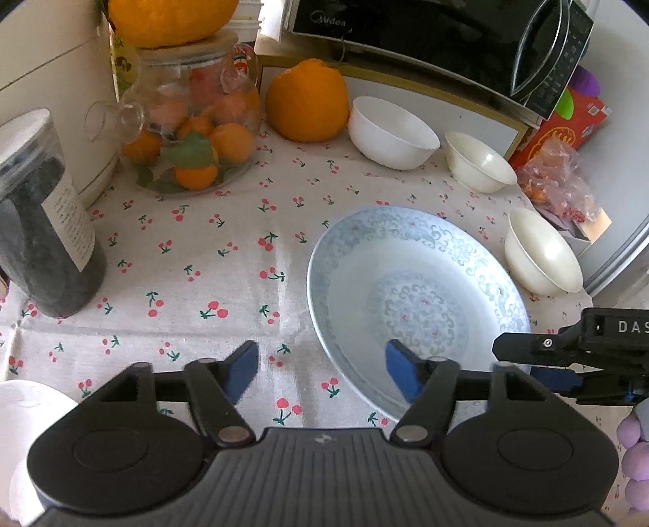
In this photo, of the blue-patterned plate at pixel 417,300 and the spot at pixel 150,351, the one closer to the camera is the spot at pixel 150,351.
From the look of it, the spot at pixel 242,399 is 15.2 cm from the camera.
The 3D distance between the blue-patterned plate at pixel 417,300 and the cherry-print tablecloth at pixel 202,264 comes to 15.6 cm.
